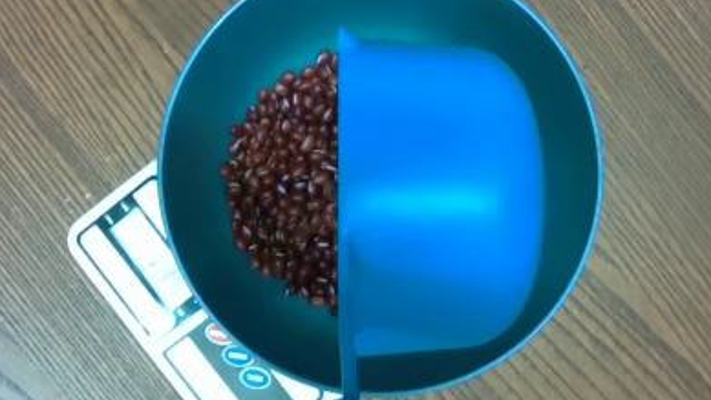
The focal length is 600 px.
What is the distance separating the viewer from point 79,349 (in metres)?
0.316

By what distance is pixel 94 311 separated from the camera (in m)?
0.317

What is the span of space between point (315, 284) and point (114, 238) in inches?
4.40

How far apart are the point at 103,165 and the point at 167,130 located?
120 millimetres

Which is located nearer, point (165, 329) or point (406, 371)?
point (406, 371)

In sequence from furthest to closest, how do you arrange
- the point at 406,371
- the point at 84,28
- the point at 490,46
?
the point at 84,28
the point at 490,46
the point at 406,371

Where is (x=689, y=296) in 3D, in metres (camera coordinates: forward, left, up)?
(0.327, -0.190, -0.055)

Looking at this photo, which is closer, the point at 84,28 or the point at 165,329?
the point at 165,329

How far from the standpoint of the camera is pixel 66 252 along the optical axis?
31.8cm

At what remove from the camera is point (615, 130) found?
0.330 m

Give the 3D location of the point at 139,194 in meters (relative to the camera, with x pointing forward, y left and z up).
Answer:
(0.302, 0.108, 0.002)

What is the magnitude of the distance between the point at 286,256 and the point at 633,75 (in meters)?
0.221

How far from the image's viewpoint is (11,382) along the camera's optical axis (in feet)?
1.029

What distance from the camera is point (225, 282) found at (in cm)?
24.3

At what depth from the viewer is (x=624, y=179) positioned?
0.329 meters

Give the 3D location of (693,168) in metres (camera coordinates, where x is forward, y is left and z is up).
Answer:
(0.330, -0.192, 0.018)

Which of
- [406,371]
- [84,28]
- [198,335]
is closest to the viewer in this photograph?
[406,371]

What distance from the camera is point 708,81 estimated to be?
0.333m

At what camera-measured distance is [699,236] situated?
0.329 m

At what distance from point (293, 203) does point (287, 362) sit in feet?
0.236

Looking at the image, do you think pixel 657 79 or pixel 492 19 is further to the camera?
pixel 657 79

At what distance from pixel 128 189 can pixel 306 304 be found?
0.111 metres

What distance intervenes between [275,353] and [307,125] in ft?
0.335
